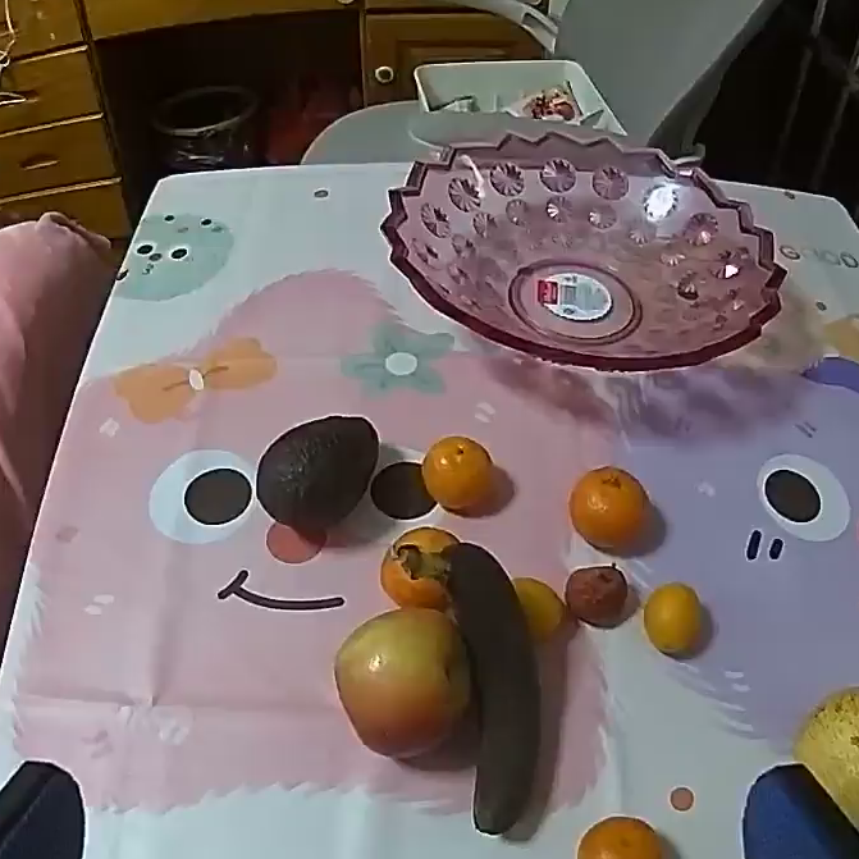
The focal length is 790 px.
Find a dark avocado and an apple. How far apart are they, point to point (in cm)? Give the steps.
Dark avocado: pixel (316, 471), depth ≈ 40.9 cm
Apple: pixel (403, 682), depth ≈ 33.6 cm
Offset in the image plane ≈ 10.8 cm
Depth offset = 40.9 - 33.6 = 7.3 cm
Total distance = √(offset in the image plane² + depth offset²) = √(10.8² + 7.3²) = 13.0 cm
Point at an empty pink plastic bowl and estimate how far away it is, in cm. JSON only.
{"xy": [583, 257], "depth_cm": 57.4}
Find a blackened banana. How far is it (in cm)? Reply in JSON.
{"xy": [496, 693], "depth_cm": 36.3}
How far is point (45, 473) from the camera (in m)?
0.76
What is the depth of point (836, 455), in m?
0.48
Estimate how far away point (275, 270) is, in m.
0.57
